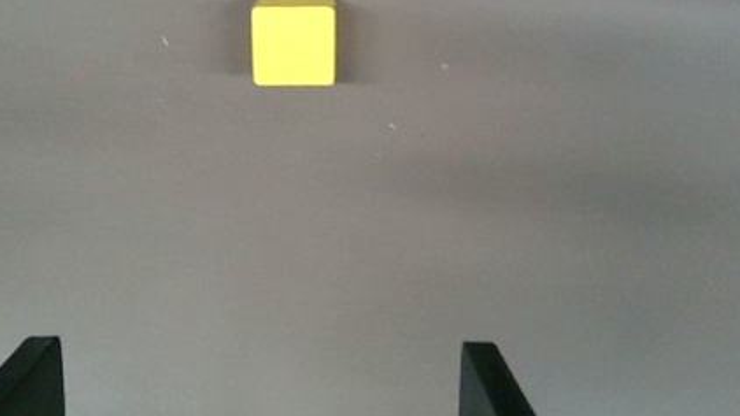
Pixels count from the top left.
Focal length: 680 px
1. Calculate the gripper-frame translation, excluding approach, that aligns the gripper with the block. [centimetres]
The end effector points straight at the block after shifting 0.2 cm right and 7.4 cm up.
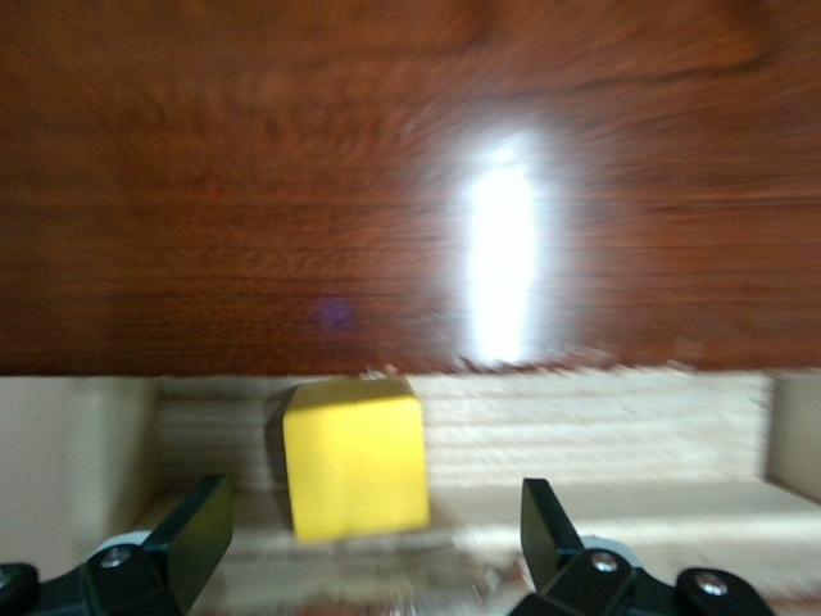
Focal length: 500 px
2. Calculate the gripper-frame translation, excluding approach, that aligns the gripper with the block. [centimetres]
The end effector points straight at the block after shifting 1.0 cm left and 0.2 cm up.
